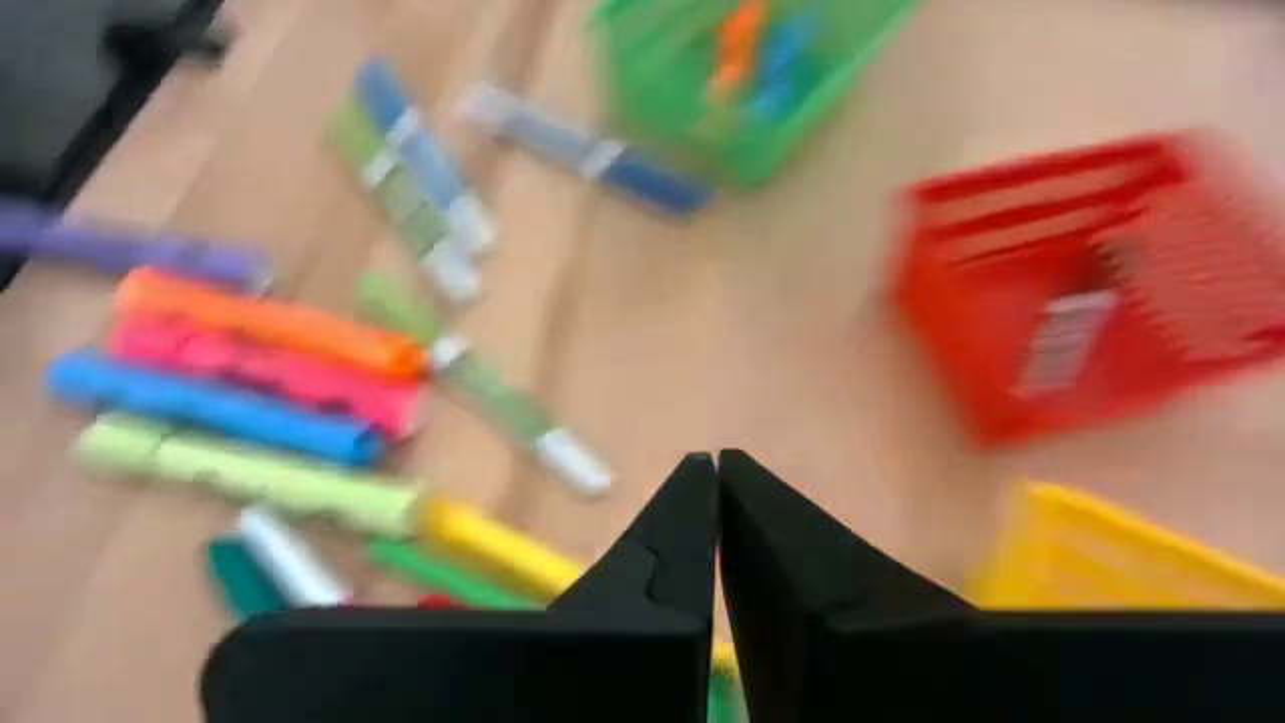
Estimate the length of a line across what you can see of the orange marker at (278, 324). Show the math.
Physical span ≈ 12.2 cm
Endpoints: (119, 287), (423, 359)
Span in pixels = √((423 - 119)² + (359 - 287)²) = 312 px
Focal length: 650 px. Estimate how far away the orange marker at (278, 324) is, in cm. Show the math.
Distance = focal length · physical span / span in pixels = 650 · 12.2 / 312 = 25.4 cm
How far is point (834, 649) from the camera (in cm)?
5.4
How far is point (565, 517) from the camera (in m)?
0.239
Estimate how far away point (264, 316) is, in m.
0.252
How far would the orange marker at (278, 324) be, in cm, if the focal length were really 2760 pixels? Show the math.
Distance = focal length · physical span / span in pixels = 2760 · 12.2 / 312 = 107.9 cm
